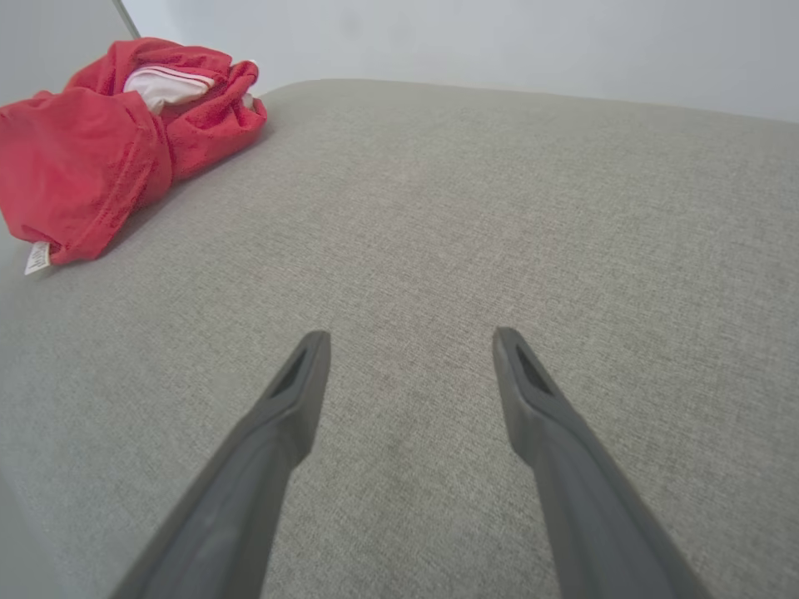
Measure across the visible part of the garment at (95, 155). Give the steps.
Real size ~ 24.6 cm
Edge pixels: (0, 209), (257, 66)
Size in pixels = sqrt((257 - 0)**2 + (209 - 66)**2) = 294 px
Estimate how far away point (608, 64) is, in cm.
46.1
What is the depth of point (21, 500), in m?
0.197
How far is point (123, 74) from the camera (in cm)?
35.4
